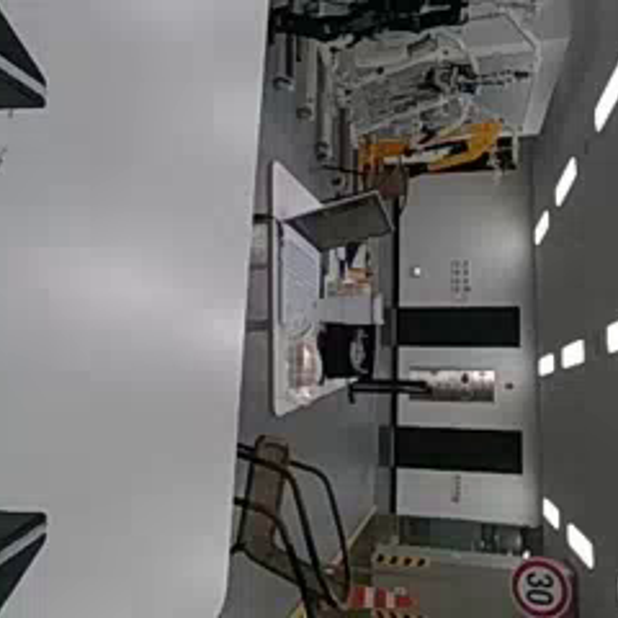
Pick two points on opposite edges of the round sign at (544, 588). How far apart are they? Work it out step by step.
Actual size ≈ 43.3 cm
Edge pixels: (513, 588), (570, 588)
Size in pixels = 570 − 513 = 57 px
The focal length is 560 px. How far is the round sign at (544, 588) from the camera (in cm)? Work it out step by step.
Distance = focal length × actual size ÷ size in pixels = 560 × 43.3 ÷ 57 = 425.4 cm
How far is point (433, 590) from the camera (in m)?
7.57
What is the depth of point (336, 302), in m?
1.70
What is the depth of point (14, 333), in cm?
34.5
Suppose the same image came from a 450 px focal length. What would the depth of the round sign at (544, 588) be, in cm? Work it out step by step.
Distance = focal length × actual size ÷ size in pixels = 450 × 43.3 ÷ 57 = 341.8 cm
